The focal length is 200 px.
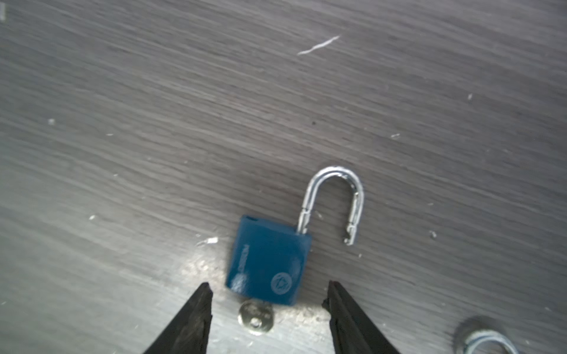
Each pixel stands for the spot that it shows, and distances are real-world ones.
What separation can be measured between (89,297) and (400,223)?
0.599 ft

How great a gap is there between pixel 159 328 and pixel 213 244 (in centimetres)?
5.6

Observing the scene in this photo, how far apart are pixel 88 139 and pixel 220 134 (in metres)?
0.078

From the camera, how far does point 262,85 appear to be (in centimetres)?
11.0

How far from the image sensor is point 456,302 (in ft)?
0.349

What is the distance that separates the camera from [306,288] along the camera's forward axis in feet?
0.362

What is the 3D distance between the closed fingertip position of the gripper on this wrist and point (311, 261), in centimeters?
2.9

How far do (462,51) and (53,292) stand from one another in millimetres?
263

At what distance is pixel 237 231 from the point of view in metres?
0.112

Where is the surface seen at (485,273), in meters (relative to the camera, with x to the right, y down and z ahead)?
(0.114, 0.047, 0.105)

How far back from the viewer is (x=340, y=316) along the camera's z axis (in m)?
0.077

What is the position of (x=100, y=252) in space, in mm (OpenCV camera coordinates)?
(-100, 40, 116)

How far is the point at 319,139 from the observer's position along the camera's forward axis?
0.108m

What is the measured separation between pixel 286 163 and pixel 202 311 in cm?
7.4

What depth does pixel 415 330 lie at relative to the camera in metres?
0.108

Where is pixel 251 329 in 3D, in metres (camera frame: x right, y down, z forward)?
(-0.011, 0.076, 0.107)

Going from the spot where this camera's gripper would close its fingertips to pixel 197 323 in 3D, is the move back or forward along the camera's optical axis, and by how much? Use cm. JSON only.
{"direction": "back", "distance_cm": 2.1}

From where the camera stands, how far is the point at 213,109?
0.365ft

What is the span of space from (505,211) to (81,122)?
238 millimetres

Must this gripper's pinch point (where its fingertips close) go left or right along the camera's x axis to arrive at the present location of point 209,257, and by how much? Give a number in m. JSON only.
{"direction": "left", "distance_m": 0.034}

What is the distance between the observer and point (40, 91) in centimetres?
11.6

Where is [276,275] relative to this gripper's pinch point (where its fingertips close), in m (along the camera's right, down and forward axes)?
(0.004, -0.006, 0.002)
